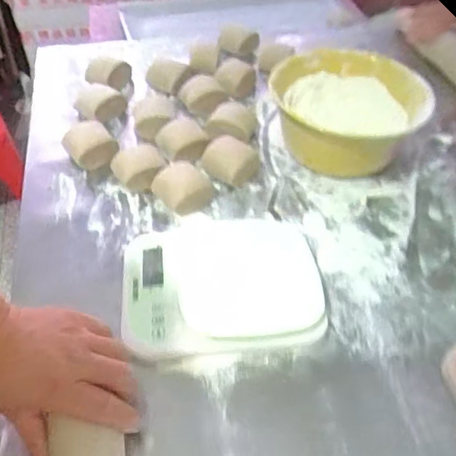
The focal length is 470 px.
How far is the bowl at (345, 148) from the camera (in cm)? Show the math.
Opposite edges: (273, 99), (435, 99)
Real size ≈ 23.1 cm
Size in pixels = 435 − 273 = 162 px
Distance = focal length × real size / size in pixels = 470 × 23.1 / 162 = 67.0 cm
